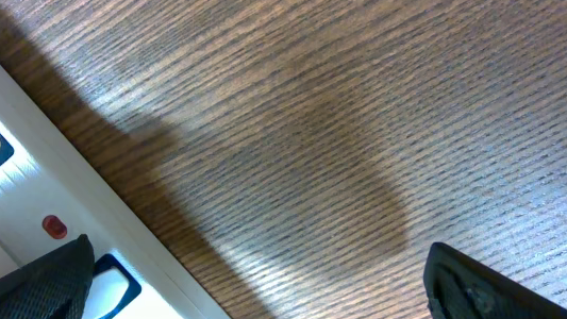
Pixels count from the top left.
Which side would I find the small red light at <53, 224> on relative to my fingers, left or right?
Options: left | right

left

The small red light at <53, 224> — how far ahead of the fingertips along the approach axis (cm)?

0.6 centimeters

